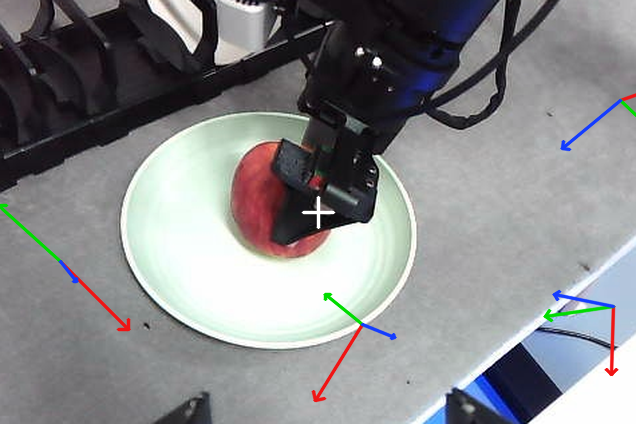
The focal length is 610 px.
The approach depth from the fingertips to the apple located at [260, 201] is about 25.6 cm.
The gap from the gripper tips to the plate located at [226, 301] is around 27.6 cm.
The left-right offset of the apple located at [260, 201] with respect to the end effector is 4.3 cm to the left.
